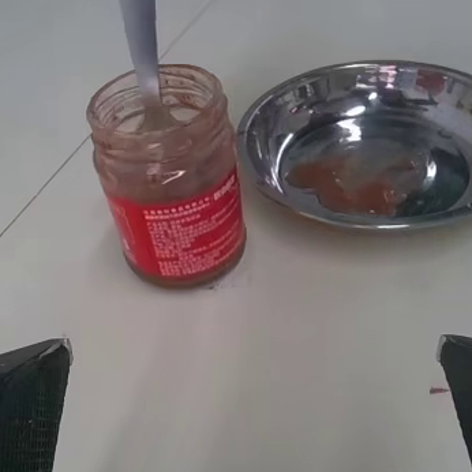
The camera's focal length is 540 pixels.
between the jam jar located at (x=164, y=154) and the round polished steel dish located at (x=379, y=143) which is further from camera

The round polished steel dish.

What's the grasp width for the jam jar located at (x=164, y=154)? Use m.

Roughly 0.053 m.

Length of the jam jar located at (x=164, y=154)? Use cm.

Roughly 7.9 cm.

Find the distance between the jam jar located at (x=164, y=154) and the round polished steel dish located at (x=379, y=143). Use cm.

Roughly 15.3 cm.

